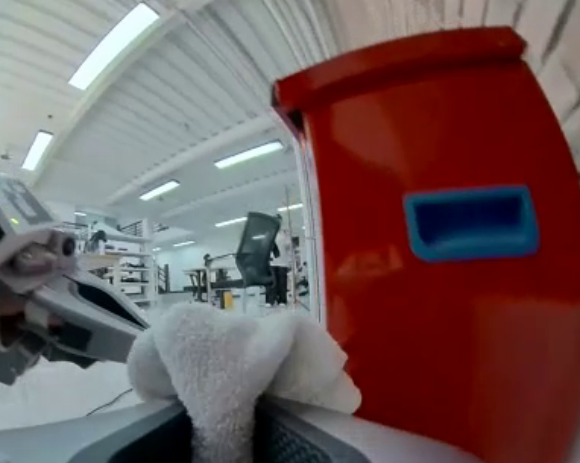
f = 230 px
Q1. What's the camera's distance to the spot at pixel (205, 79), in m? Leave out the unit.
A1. 2.58

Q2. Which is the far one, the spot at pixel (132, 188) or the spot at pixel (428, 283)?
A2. spot at pixel (132, 188)

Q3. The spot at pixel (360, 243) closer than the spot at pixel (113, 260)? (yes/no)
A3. yes

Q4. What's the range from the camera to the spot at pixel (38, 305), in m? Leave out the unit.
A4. 0.09

